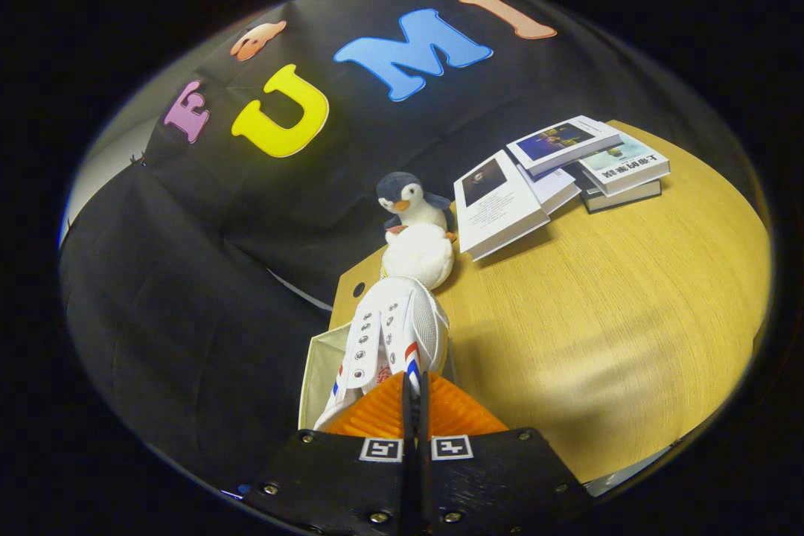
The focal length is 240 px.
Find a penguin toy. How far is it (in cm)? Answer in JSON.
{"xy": [420, 207], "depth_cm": 52.1}
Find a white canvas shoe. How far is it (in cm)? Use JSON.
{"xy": [397, 343], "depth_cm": 15.3}
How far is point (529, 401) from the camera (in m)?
0.264
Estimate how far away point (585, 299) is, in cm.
28.6
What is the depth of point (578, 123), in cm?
34.3
